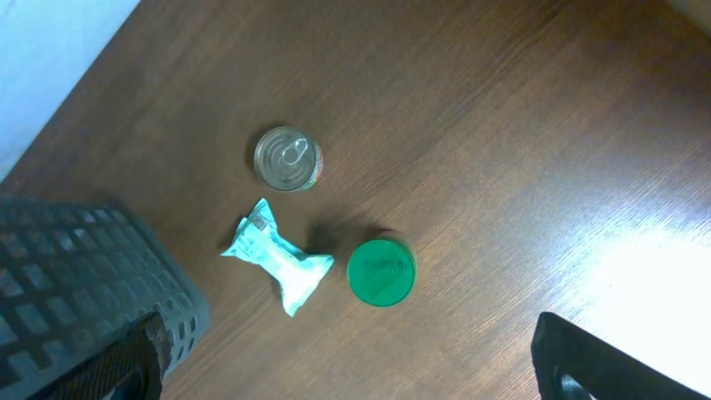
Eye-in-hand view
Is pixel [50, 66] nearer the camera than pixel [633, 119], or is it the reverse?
Measured from the camera, the closer of pixel [50, 66] and pixel [633, 119] is pixel [633, 119].
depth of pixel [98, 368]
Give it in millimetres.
The distance between the lens and pixel [98, 368] is 69 mm.
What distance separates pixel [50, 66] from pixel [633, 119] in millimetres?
Pixel [50, 66] and pixel [633, 119] sit about 701 mm from each other.
